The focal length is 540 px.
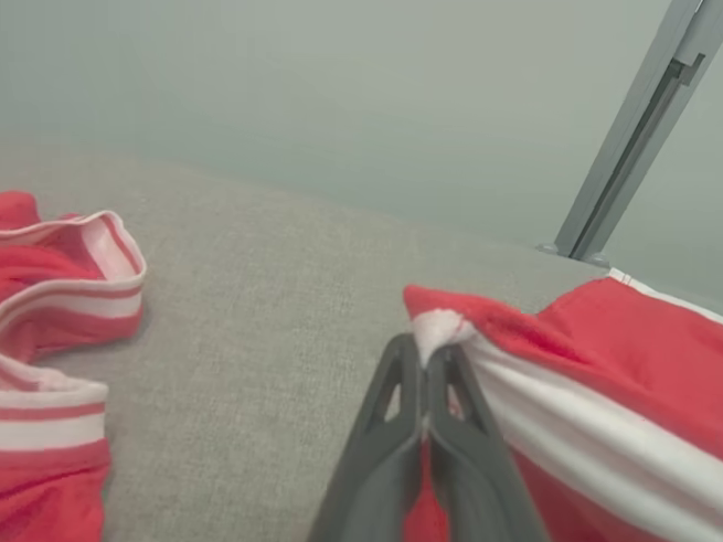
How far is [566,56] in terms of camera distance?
0.551 m

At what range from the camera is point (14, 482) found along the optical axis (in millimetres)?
147

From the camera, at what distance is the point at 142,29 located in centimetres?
57.4

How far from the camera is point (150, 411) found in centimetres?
19.6

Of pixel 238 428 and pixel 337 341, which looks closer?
pixel 238 428

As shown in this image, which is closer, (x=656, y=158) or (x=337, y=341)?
(x=337, y=341)

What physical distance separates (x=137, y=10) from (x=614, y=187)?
1.811 ft

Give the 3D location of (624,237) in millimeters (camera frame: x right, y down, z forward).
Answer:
(336, -42, 664)

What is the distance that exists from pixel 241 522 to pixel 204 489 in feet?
0.053

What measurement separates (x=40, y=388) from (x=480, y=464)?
0.464ft

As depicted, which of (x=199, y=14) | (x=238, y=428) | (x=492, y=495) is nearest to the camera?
(x=492, y=495)

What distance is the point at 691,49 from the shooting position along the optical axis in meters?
0.538

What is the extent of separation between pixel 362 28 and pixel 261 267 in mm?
372

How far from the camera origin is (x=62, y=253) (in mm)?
241

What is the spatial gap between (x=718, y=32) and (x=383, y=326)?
527 mm

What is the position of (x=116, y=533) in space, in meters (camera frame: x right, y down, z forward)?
(-0.069, 0.075, 0.161)

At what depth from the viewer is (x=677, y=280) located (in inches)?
27.08

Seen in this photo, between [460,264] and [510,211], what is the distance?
1.161ft

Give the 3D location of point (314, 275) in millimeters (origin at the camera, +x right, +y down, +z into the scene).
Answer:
(-24, 3, 282)

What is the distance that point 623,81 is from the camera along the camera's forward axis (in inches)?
21.96

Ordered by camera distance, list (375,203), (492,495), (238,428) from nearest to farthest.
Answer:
(492,495) < (238,428) < (375,203)

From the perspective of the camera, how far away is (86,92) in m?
0.617

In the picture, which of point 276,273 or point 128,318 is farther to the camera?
point 276,273
